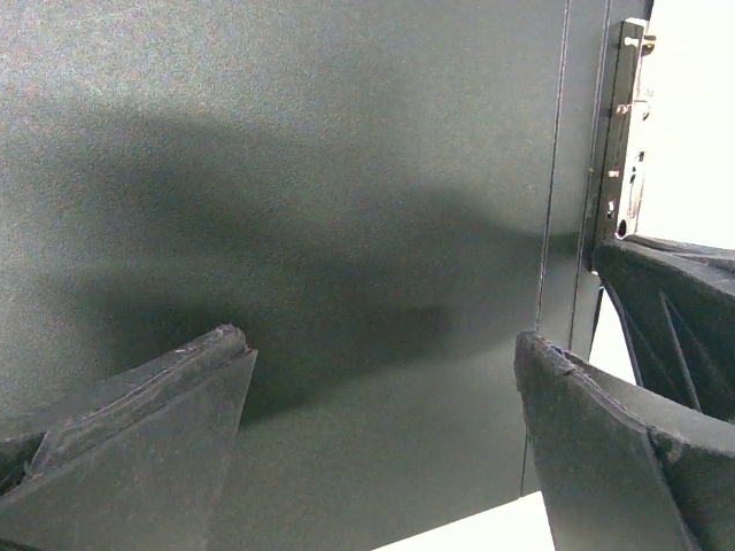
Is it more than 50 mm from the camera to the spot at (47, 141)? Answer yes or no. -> Yes
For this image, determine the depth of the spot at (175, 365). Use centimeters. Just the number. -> 11.0
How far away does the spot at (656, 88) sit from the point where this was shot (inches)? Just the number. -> 7.4
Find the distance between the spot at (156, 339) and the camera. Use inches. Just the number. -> 5.7
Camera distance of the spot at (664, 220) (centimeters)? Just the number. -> 20.9
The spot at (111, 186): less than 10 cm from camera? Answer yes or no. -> No
